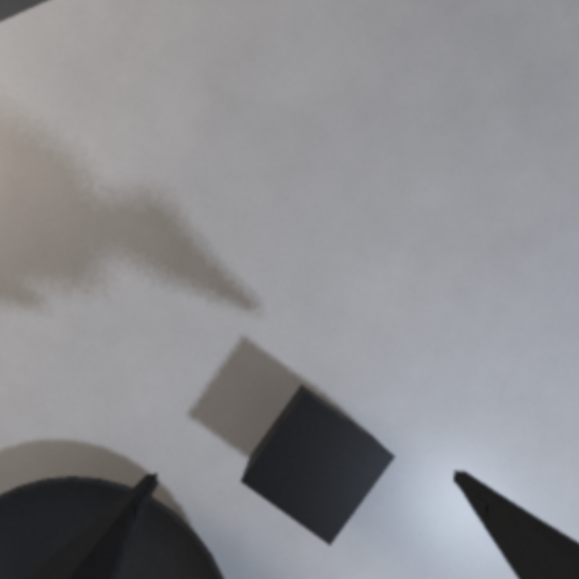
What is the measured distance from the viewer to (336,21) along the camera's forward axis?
0.286 m

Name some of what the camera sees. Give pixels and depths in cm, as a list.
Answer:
- cube [316,464]: 18.8 cm

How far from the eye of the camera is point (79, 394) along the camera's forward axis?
246mm

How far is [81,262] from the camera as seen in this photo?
0.853 ft

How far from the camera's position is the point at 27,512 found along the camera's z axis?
21.7 centimetres

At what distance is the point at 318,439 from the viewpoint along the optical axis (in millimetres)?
190

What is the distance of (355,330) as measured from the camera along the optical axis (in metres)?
0.253

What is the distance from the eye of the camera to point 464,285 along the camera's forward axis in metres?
0.258

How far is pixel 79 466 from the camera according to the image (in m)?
0.238
